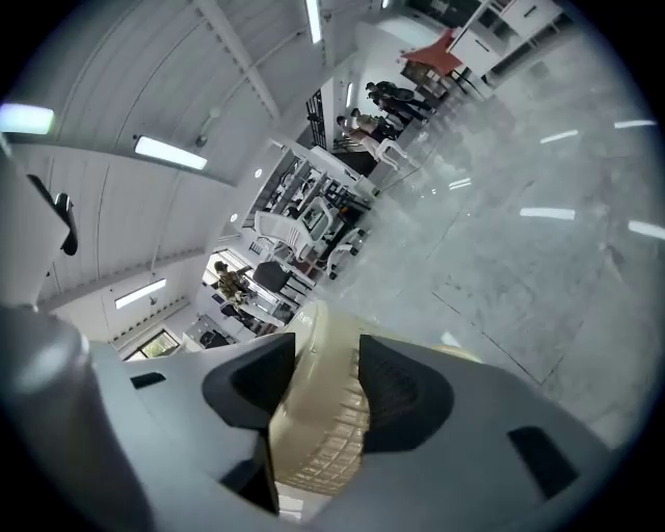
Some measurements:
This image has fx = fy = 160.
> Quick one: depth of the surface at (405, 233), in metres? No need to be exact. Leave out the unit.
0.7
> How long would a straight line from the surface at (281, 270) to the surface at (331, 277) be, in metres? No need to be exact. Leave out the unit.
1.0
> From this vantage point, how far off is the surface at (331, 277), in metres? No need to be exact. Leave out the unit.
1.4
> What is the depth value of the surface at (362, 232), in metres? No need to be exact. Leave out the unit.
1.4
> From the camera's point of view, which is nearer: the surface at (281, 270) or the surface at (380, 180)?
surface at (281, 270)
> Estimate the real-world distance between the surface at (318, 164) and the surface at (271, 271). I need it in metres. No need to be exact. Leave out the unit.
2.3
> Check whether the distance from the camera to the surface at (271, 271) exceeds 3 m. Reply YES or NO.
NO
> From the surface at (362, 232), how far is the surface at (380, 180), in metres? No need to be exact. Leave out the unit.
2.4
